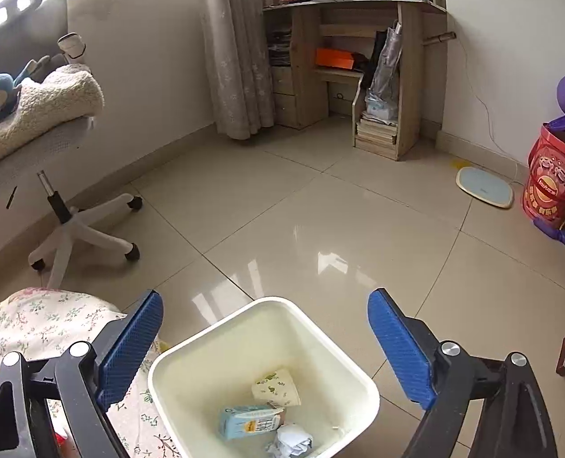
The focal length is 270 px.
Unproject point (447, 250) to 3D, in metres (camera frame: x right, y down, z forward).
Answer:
(0.500, 0.069, 0.720)

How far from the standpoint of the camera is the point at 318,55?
127.7cm

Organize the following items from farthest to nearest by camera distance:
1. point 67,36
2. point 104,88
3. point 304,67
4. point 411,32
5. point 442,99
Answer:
point 304,67
point 442,99
point 104,88
point 411,32
point 67,36

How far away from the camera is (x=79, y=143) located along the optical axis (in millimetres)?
527

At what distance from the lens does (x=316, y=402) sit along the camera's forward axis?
44.8cm

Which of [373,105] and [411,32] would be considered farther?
[373,105]

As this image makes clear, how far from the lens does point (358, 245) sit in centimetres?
78.8

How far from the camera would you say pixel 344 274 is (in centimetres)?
71.6

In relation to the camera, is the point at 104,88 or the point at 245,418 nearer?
the point at 245,418

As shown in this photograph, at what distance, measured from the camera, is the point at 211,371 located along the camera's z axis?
36.2 cm

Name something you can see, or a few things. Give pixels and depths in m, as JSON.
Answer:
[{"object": "bin", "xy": [223, 351], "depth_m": 0.357}, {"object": "paper cup", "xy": [277, 388], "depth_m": 0.452}]

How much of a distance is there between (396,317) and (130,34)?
1.447 meters

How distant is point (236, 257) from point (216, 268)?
0.222ft

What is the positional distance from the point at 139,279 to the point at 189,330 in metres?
0.263

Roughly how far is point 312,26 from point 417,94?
2.203 feet

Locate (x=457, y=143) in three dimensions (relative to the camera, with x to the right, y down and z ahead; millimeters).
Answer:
(850, -399, 1077)

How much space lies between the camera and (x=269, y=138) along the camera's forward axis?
140.0cm

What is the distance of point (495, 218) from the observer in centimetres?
78.3
